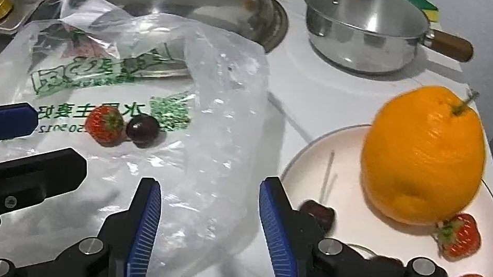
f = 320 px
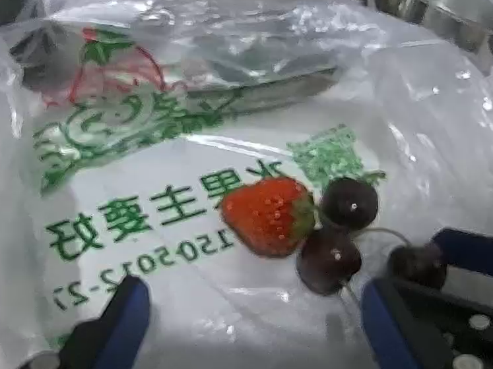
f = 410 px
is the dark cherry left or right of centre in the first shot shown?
left
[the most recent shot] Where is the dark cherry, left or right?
right
